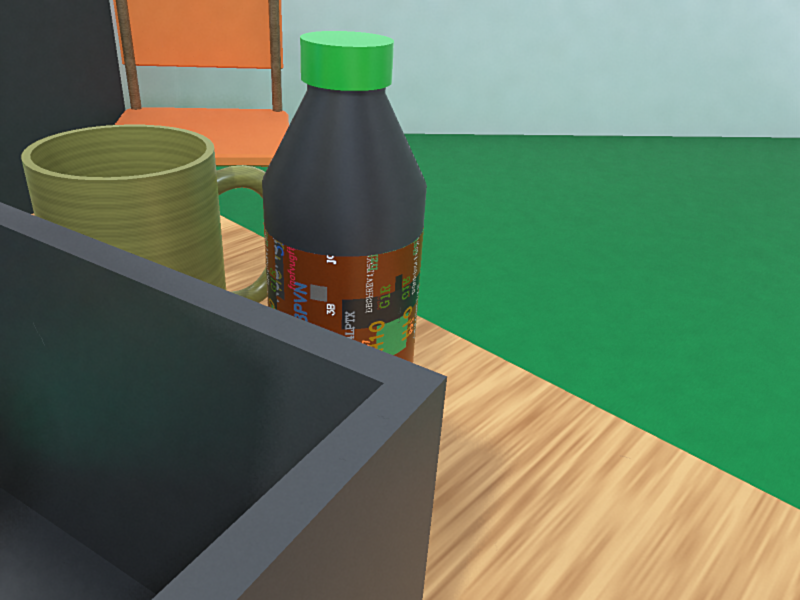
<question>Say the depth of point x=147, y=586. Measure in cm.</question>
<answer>approx. 21.2 cm</answer>
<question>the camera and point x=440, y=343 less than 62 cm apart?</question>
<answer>yep</answer>
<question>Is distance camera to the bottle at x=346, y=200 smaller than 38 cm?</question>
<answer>yep</answer>
